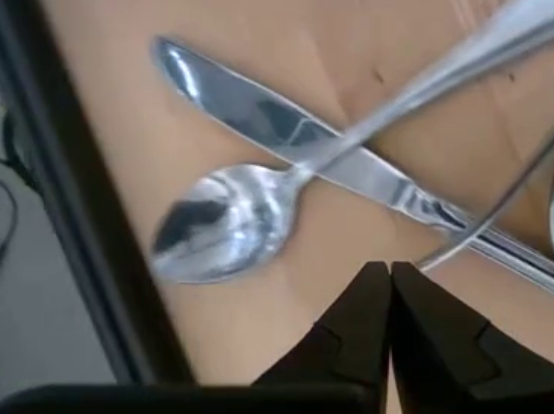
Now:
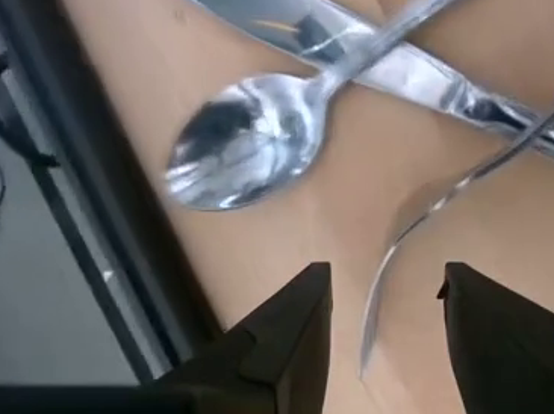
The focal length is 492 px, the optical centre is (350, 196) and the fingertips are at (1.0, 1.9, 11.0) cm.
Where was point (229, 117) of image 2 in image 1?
[208, 203]
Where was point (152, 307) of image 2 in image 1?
[132, 362]
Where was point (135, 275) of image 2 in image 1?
[119, 332]
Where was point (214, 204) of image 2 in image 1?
[194, 278]
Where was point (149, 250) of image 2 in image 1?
[134, 311]
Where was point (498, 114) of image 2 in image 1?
[440, 214]
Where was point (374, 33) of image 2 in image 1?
[338, 137]
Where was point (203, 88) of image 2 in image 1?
[189, 172]
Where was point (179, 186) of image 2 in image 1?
[164, 259]
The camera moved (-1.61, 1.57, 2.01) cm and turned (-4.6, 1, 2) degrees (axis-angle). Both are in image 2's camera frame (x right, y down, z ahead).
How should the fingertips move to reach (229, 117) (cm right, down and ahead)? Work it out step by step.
Same point in image 1: (208, 203)
Lens distortion: small
Corrected for the turn = (208, 203) rotated by (4.6, -1, -2) degrees = (198, 169)
Disparity in y = 169 - 117 = 52 px
Pixels from centre = 169 - 196 = -27 px
Depth = (focal length * move down - pixels from centre * move ahead) / disparity = (492 * 1.57 - (-27) * 2.01) / 52 = (772.44 - (-54.27)) / 52 = 826.71 / 52 = 15.9 cm
Right of the camera = (x - centre x) * depth / focal length = (229 - 350) * 15.9 / 492 = -3.9 cm
Down from the camera = (y - centre y) * depth / focal length = (117 - 196) * 15.9 / 492 = -2.6 cm
Offset = (right, down, depth) - fingertips = (-3.9, -2.6, 15.9) - (1.0, 1.9, 11.0) = (-4.9, -4.5, 4.9) cm
Is that point where the fingertips would close? no
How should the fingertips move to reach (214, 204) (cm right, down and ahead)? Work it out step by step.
Same point in image 1: (194, 278)
Lens distortion: small
Corrected for the turn = (194, 278) rotated by (4.6, -1, -2) degrees = (188, 244)
Disparity in y = 244 - 204 = 40 px
Pixels from centre = 244 - 196 = 48 px
Depth = (focal length * move down - pixels from centre * move ahead) / disparity = (492 * 1.57 - 48 * 2.01) / 40 = (772.44 - 96.48) / 40 = 675.96 / 40 = 16.9 cm
Right of the camera = (x - centre x) * depth / focal length = (214 - 350) * 16.9 / 492 = -4.7 cm
Down from the camera = (y - centre y) * depth / focal length = (204 - 196) * 16.9 / 492 = 0.3 cm
Offset = (right, down, depth) - fingertips = (-4.7, 0.3, 16.9) - (1.0, 1.9, 11.0) = (-5.7, -1.6, 5.9) cm
Is that point where the fingertips would close? no
